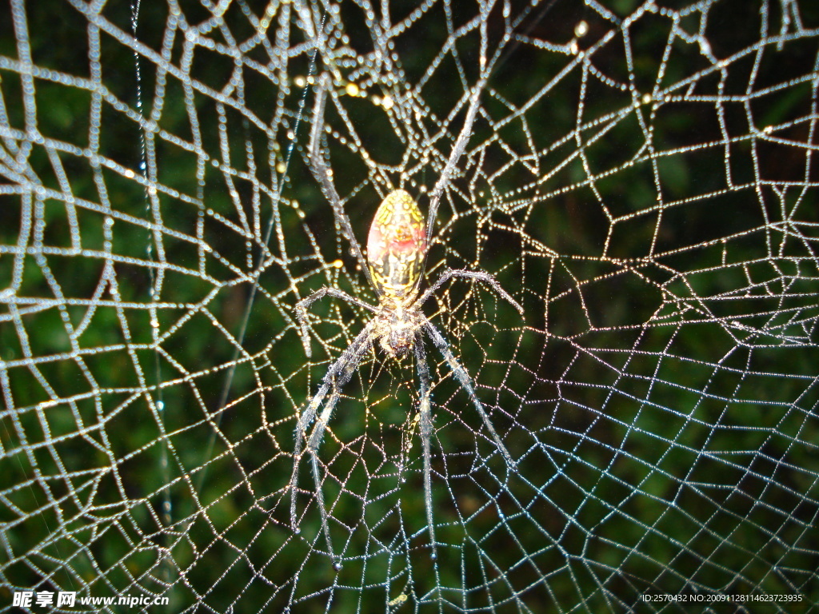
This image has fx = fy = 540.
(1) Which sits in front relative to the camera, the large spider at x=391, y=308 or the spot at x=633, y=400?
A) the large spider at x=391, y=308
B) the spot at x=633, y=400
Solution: A) the large spider at x=391, y=308
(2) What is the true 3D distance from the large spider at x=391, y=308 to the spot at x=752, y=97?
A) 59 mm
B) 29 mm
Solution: A) 59 mm
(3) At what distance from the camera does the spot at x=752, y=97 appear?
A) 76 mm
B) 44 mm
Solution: A) 76 mm
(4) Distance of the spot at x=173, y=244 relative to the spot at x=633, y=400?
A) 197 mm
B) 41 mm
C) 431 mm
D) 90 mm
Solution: D) 90 mm
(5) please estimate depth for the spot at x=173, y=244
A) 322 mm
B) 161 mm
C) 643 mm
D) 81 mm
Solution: D) 81 mm
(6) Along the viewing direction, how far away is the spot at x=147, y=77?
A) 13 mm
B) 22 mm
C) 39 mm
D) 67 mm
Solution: D) 67 mm
